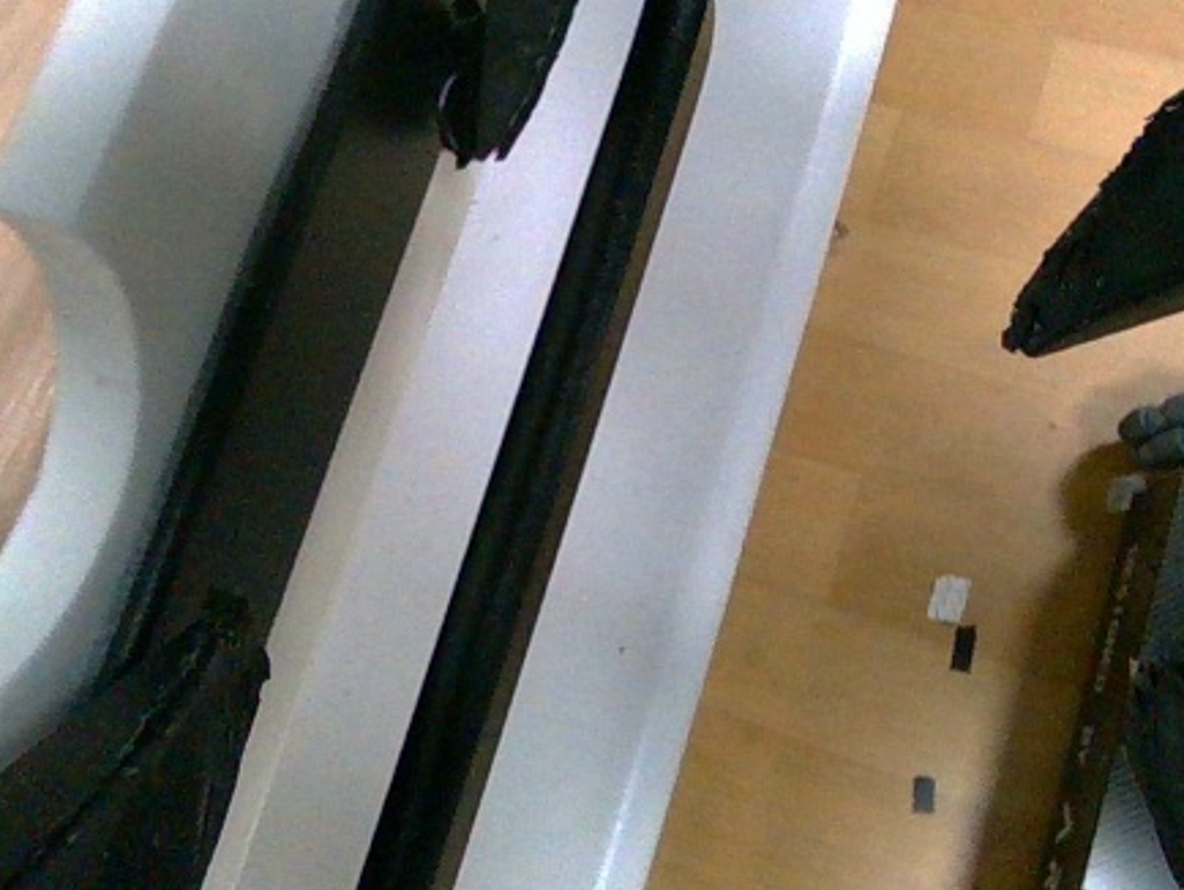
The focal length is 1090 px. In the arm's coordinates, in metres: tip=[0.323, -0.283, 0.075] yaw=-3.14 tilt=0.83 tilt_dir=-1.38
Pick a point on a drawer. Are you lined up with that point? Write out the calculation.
Drawer: pixel (672, 402)
Going straight down, the gripper lands at: (772, 703)
Gap right in the picture ≈ -0.016 m
Gap up in the picture ≈ 0.067 m
Picture right, in the arm's axes = (cos(yaw), sin(yaw)) = (cos(-3.14), sin(-3.14)) = (-1.000, -0.002)
Picture up, in the arm's axes = (-sin(yaw), cos(yaw)) = (0.002, -1.000)
Move = gap right * picture right + gap up * picture up = -0.016 * (-1.000, -0.002) + 0.067 * (0.002, -1.000) = (0.016, -0.067) m
Goal = tip + move = (0.323, -0.283) + (0.016, -0.067) = (0.339, -0.350) m
Distance to move = sqrt(0.016^2 + (-0.067)^2) = 0.069 m
Lined up (within 0.02 m)? 0.069 >= 0.02, so no
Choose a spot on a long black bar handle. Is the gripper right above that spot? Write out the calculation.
Long black bar handle: pixel (522, 514)
Going straight down, the gripper lands at: (772, 703)
Gap right in the picture ≈ -0.015 m
Gap up in the picture ≈ 0.010 m
Picture right, in the arm's axes = (cos(yaw), sin(yaw)) = (cos(-3.14), sin(-3.14)) = (-1.000, -0.002)
Picture up, in the arm's axes = (-sin(yaw), cos(yaw)) = (0.002, -1.000)
Move = gap right * picture right + gap up * picture up = -0.015 * (-1.000, -0.002) + 0.010 * (0.002, -1.000) = (0.015, -0.010) m
Goal = tip + move = (0.323, -0.283) + (0.015, -0.010) = (0.338, -0.293) m
Distance to move = sqrt(0.015^2 + (-0.010)^2) = 0.018 m
Lined up (within 0.02 m)? 0.018 < 0.02, so yes
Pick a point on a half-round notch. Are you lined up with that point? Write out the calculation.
Half-round notch: pixel (88, 375)
Going straight down, the gripper lands at: (772, 703)
Gap right in the picture ≈ -0.046 m
Gap up in the picture ≈ 0.018 m
Picture right, in the arm's axes = (cos(yaw), sin(yaw)) = (cos(-3.14), sin(-3.14)) = (-1.000, -0.002)
Picture up, in the arm's axes = (-sin(yaw), cos(yaw)) = (0.002, -1.000)
Move = gap right * picture right + gap up * picture up = -0.046 * (-1.000, -0.002) + 0.018 * (0.002, -1.000) = (0.046, -0.018) m
Goal = tip + move = (0.323, -0.283) + (0.046, -0.018) = (0.369, -0.301) m
Distance to move = sqrt(0.046^2 + (-0.018)^2) = 0.049 m
Lined up (within 0.02 m)? 0.049 >= 0.02, so no
